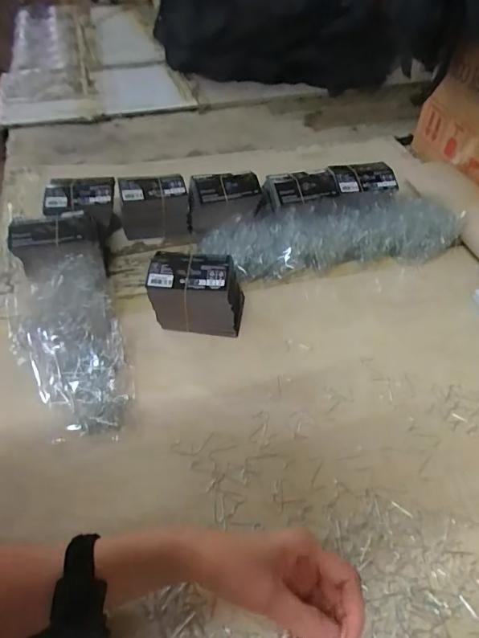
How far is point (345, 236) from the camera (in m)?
0.664
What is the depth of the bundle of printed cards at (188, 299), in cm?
59.2
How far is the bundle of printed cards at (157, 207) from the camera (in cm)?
71.6
